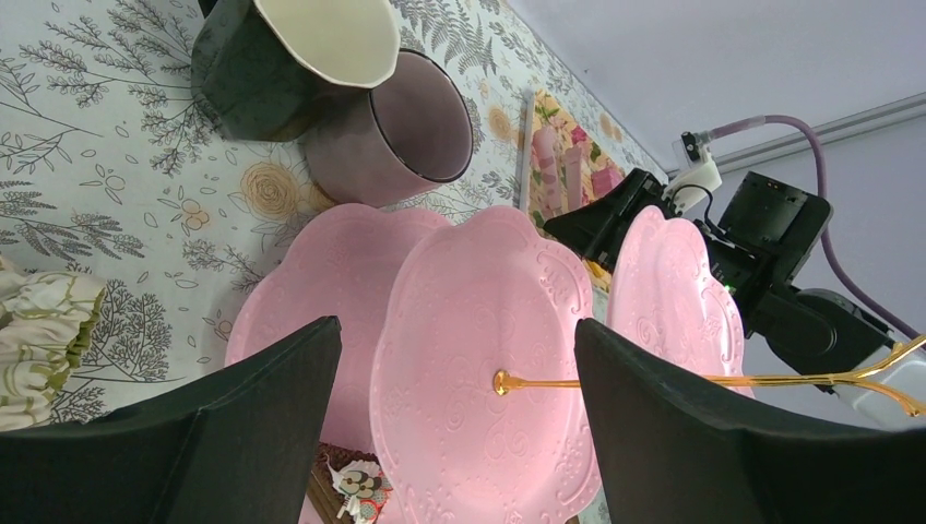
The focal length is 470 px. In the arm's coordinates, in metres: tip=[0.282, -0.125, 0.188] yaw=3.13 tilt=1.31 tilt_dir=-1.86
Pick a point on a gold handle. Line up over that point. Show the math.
Gold handle: pixel (506, 382)
Going straight down, the gripper lands at: (237, 366)
Gap right in the image ≈ 0.106 m
Gap up in the image ≈ -0.008 m
Image right, in the arm's axes = (cos(yaw), sin(yaw)) = (cos(3.13), sin(3.13)) = (-1.000, 0.012)
Image up, in the arm's axes = (-sin(yaw), cos(yaw)) = (-0.012, -1.000)
Move = gap right * image right + gap up * image up = 0.106 * (-1.000, 0.012) + (-0.008) * (-0.012, -1.000) = (-0.106, 0.009) m
New position = tip + move = (0.282, -0.125) + (-0.106, 0.009) = (0.176, -0.116) m
Length of the move = sqrt((-0.106)^2 + 0.009^2) = 0.106 m
Lined up before moving (within 0.02 m)? 0.106 >= 0.02, so no
